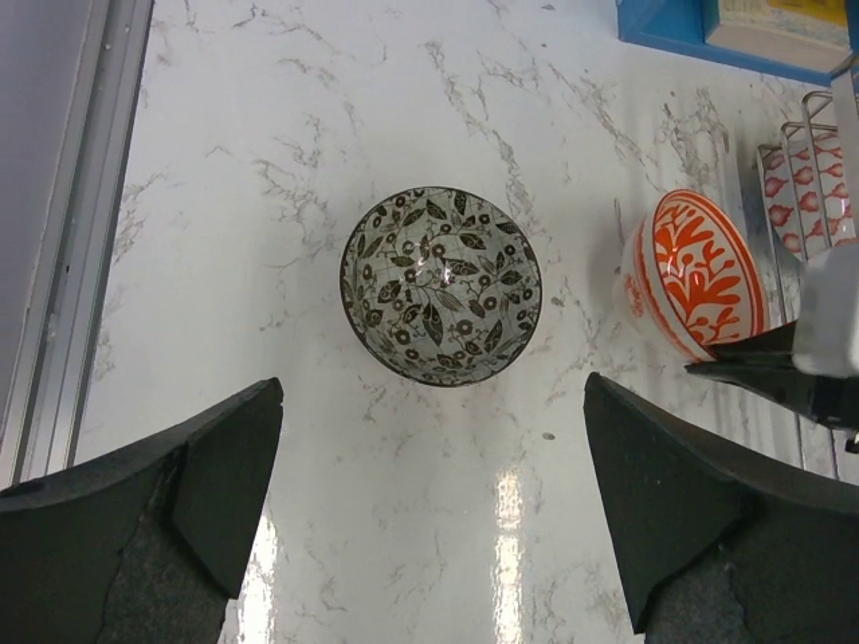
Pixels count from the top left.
Input: Quick one: lateral offset from the jaws to the grey-brown patterned bowl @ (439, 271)? In millimeters, please. Use signs: + is right.
Output: 4
Input: Is the grey-brown patterned bowl beyond where the jaws end up after a 300 mm advance along their pointing direction? True or false?
Output: False
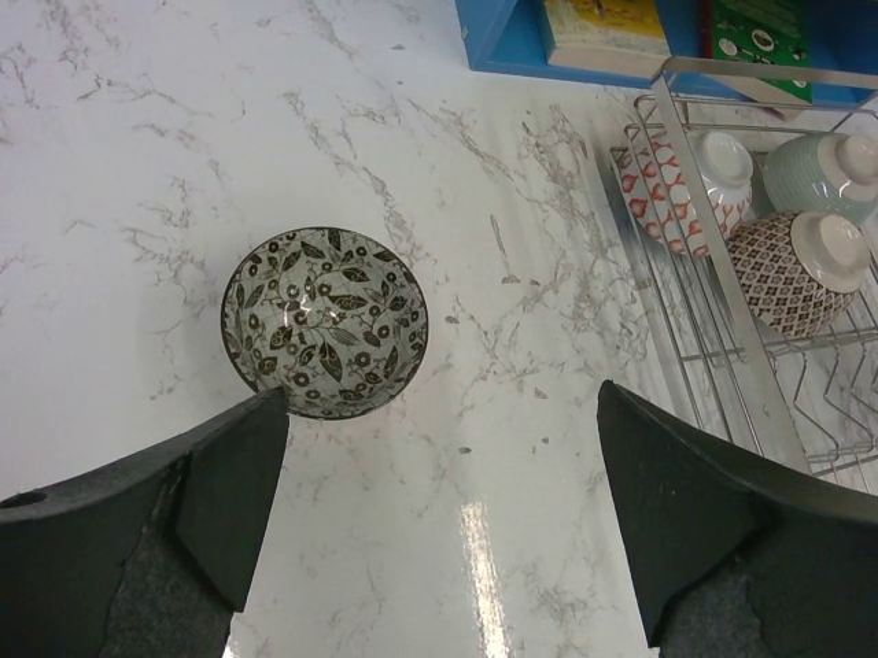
Input: Quick one: lateral offset from the jaws to the grey-brown patterned bowl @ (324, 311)? In millimeters, please. Use signs: + is right.
Output: -79
Input: Is the grey-brown patterned bowl beyond where the jaws end up after a 300 mm advance along their pointing direction? True or false?
Output: False
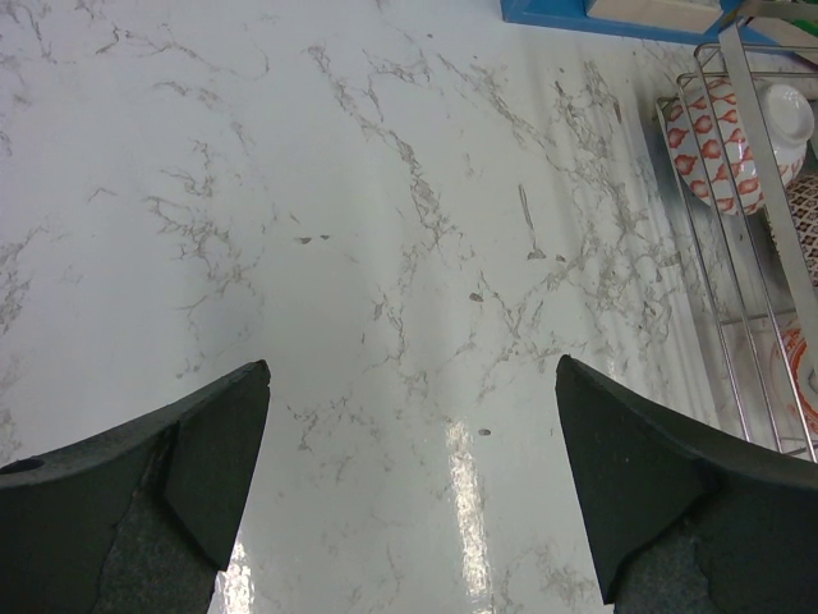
Input: Quick one: lateral offset from the jaws to the red-patterned bowl @ (785, 108)? In millimeters, please. Count right as positive.
Output: 278
Input: Is the red-patterned bowl @ (785, 108) beyond where the jaws end up after a 200 mm advance along their pointing direction? True or false?
Output: True
